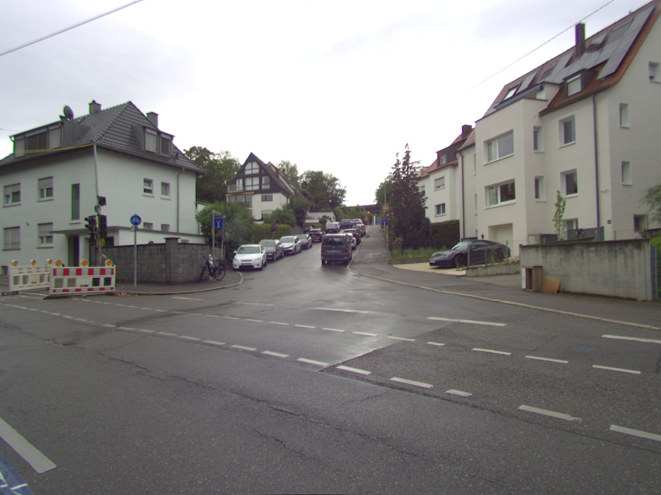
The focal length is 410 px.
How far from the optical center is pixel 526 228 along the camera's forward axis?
25356mm

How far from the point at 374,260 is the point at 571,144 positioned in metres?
13.7

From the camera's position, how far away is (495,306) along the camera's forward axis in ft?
33.0

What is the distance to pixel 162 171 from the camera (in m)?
28.1

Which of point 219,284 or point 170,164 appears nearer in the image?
point 219,284

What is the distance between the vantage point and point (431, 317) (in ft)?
28.8

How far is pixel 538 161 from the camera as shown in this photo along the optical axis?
84.6 feet

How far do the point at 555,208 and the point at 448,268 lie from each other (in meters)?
8.38

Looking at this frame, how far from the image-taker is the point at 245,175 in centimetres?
6999

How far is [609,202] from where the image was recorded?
2201 cm

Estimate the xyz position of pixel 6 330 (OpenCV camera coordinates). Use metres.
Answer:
(-6.76, 1.68, 8.30)

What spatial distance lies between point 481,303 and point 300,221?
43.5 meters

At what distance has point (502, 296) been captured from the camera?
11.5m

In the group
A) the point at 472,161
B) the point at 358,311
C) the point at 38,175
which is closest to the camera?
the point at 358,311

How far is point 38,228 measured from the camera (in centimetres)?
2640

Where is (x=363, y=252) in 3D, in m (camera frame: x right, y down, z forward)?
(2.91, 0.45, 36.99)

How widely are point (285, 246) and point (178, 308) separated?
23994 millimetres

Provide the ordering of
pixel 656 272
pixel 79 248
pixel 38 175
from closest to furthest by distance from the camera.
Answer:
pixel 656 272 < pixel 79 248 < pixel 38 175

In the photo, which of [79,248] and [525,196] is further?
[525,196]

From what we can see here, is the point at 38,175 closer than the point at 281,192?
Yes

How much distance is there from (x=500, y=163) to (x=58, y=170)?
93.1 feet

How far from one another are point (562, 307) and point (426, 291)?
16.3ft

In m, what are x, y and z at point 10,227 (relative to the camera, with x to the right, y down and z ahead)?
(-22.43, -1.40, 27.88)
